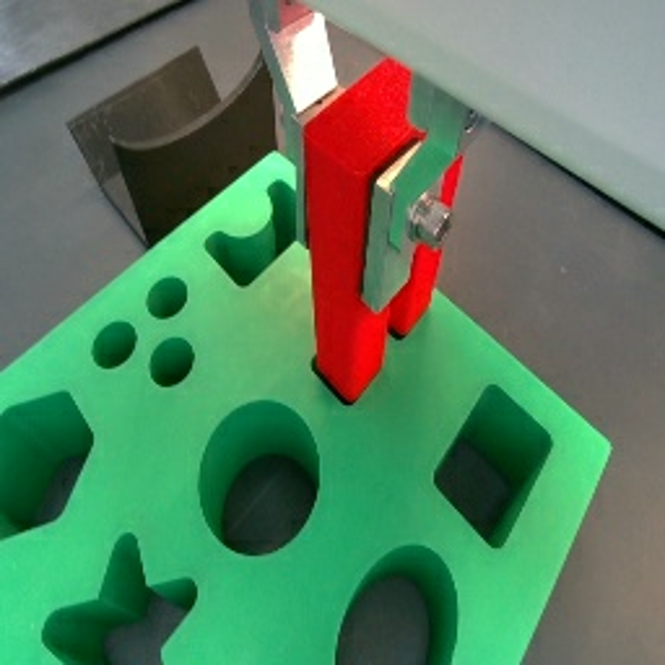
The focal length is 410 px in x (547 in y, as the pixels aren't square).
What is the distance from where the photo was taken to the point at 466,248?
0.991ft

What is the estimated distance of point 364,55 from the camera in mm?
402

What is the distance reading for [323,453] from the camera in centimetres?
18.1

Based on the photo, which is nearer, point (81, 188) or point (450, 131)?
point (450, 131)

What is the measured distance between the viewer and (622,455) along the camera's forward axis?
23.5 cm

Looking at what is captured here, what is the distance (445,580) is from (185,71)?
1.135 ft

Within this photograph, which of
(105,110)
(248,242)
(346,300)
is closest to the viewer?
(346,300)

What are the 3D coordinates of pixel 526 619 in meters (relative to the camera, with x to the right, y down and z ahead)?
(0.077, 0.081, 0.154)

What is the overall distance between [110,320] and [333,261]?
0.13 m

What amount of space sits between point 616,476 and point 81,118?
1.329 feet

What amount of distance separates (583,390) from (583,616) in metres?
0.10

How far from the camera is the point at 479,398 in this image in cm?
19.5

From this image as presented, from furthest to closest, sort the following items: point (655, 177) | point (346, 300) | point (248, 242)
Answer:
1. point (248, 242)
2. point (346, 300)
3. point (655, 177)

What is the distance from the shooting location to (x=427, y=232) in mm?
114

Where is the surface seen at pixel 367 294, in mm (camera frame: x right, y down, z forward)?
(15, -11, 142)

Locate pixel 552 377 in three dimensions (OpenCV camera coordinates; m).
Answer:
(0.144, 0.020, 0.256)

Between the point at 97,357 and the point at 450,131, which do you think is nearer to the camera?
the point at 450,131

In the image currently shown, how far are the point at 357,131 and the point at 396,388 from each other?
0.10 metres

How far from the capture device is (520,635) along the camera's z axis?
0.15m

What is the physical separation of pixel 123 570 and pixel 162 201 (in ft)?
0.59

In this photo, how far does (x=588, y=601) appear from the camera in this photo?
20.2cm

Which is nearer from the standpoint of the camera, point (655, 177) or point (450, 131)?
point (655, 177)

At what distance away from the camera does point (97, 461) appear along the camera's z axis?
0.18 metres
